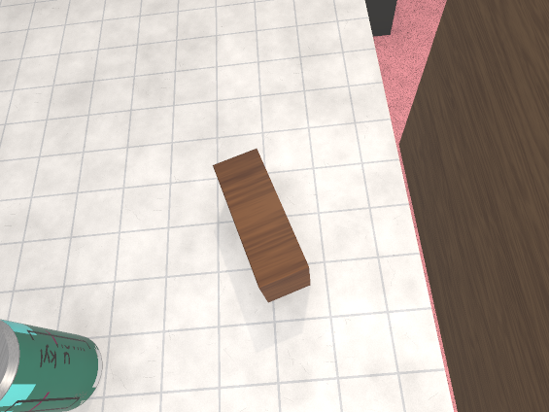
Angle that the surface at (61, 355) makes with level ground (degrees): 90
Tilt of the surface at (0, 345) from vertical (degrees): 90
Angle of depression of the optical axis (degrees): 66
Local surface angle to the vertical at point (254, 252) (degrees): 90
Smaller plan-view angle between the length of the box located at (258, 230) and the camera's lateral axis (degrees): 69
